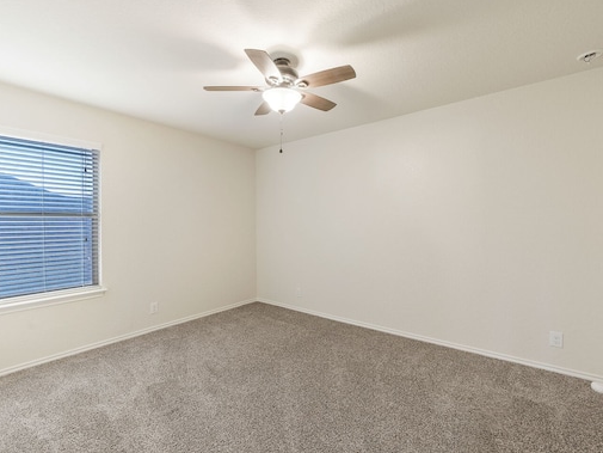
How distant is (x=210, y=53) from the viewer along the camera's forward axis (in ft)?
6.68

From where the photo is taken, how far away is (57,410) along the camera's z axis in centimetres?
203

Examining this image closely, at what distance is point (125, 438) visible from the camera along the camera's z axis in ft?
5.86

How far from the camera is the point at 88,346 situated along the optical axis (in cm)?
298

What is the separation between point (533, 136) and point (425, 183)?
37.3 inches

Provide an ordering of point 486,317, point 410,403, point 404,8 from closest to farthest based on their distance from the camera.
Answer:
point 404,8 → point 410,403 → point 486,317

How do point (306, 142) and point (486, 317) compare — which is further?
point (306, 142)

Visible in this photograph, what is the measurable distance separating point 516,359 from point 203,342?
9.68 feet

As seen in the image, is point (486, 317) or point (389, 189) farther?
point (389, 189)

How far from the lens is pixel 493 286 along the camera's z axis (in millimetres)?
2824

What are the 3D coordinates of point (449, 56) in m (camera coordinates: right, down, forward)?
(1.05, -1.20, 2.14)

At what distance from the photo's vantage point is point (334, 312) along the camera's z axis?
3.93 meters

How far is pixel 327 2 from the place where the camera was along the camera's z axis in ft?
5.26

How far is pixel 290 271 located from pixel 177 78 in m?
2.83

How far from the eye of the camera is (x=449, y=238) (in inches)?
120

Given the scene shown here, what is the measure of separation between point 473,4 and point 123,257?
3.61 metres

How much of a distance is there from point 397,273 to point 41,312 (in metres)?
3.47

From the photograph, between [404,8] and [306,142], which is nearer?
[404,8]

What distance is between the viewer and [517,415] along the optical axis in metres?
1.99

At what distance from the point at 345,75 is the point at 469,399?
7.72ft

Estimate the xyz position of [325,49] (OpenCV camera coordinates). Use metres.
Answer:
(0.16, -1.19, 2.02)

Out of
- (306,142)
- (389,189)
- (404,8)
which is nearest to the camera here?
(404,8)

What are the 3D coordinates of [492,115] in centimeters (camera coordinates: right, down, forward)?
(174, -102, 277)
